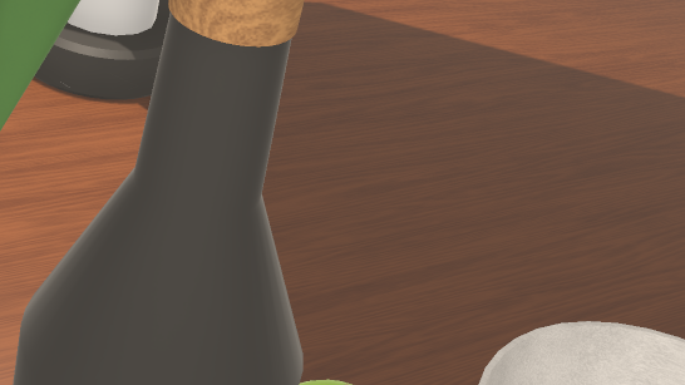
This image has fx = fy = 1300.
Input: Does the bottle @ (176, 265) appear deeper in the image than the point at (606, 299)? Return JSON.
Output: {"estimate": false}
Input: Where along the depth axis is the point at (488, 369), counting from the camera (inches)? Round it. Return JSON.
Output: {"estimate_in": 23}
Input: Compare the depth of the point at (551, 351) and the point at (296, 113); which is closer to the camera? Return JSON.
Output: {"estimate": "point at (551, 351)"}
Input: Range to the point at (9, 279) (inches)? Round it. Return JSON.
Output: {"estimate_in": 25}
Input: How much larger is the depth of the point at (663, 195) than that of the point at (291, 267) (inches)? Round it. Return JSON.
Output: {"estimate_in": 7}
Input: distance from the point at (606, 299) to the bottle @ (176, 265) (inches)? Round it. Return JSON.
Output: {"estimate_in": 19}
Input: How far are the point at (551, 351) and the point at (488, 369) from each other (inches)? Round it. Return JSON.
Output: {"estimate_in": 2}
